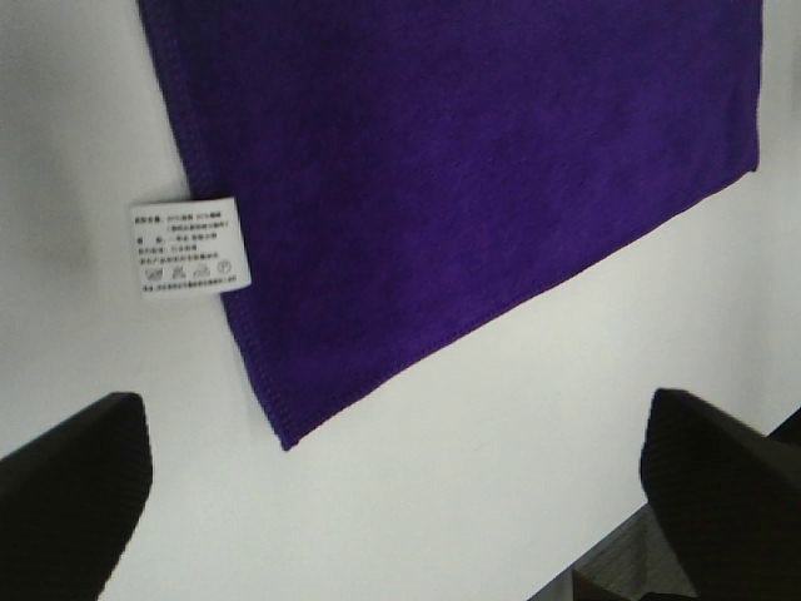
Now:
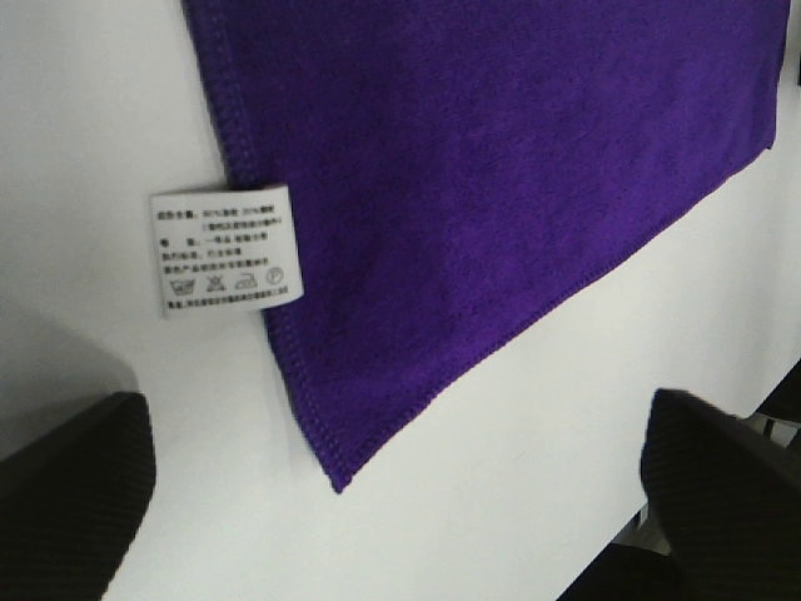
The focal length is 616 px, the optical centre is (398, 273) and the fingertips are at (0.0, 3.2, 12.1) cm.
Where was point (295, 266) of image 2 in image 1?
[242, 260]
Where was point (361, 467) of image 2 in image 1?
[308, 432]
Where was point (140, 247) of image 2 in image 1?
[122, 245]
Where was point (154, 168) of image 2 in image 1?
[132, 185]
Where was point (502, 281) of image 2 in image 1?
[447, 284]
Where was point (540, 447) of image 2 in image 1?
[500, 440]
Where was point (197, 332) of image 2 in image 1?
[167, 312]
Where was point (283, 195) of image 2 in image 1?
[229, 204]
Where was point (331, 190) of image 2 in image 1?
[277, 203]
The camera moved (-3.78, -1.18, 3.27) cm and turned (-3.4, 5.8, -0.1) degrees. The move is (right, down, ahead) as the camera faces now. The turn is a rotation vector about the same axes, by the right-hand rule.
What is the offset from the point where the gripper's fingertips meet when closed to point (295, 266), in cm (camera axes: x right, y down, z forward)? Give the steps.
Same point in image 1: (242, 260)
Lens distortion: small
With the camera's turn undone = (242, 260) rotated by (3.4, -5.8, 0.1) degrees = (173, 222)
Shift in x = 173 − 295 = -122 px
Pixels from centre = 173 − 398 = -225 px
Depth = (focal length × move right − pixels from centre × move ahead) / shift = (616 × (-3.78) − (-225) × 3.27) / (-122) = (-2328.48 − (-735.75)) / (-122) = -1592.73 / (-122) = 13.1 cm
Right of the camera = (x − centre x) × depth / focal length = (295 − 398) × 13.1 / 616 = -2.2 cm
Down from the camera = (y − centre y) × depth / focal length = (266 − 273) × 13.1 / 616 = -0.1 cm
From the fingertips = (right, down, depth) − fingertips = (-2.2, -0.1, 13.1) − (0.0, 3.2, 12.1) = (-2.2, -3.3, 1.0) cm
Between the fingers? no
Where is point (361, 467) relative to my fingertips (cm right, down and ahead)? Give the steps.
Same point in image 1: (308, 432)
Lens distortion: small
With the camera's turn undone = (308, 432) rotated by (3.4, -5.8, 0.1) degrees = (245, 396)
Shift in x = 245 − 361 = -116 px
Pixels from centre = 245 − 398 = -153 px
Depth = (focal length × move right − pixels from centre × move ahead) / shift = (616 × (-3.78) − (-153) × 3.27) / (-116) = (-2328.48 − (-500.31)) / (-116) = -1828.17 / (-116) = 15.8 cm
Right of the camera = (x − centre x) × depth / focal length = (361 − 398) × 15.8 / 616 = -0.9 cm
Down from the camera = (y − centre y) × depth / focal length = (467 − 273) × 15.8 / 616 = 5.0 cm
From the fingertips = (right, down, depth) − fingertips = (-0.9, 5.0, 15.8) − (0.0, 3.2, 12.1) = (-0.9, 1.8, 3.7) cm
Between the fingers? no
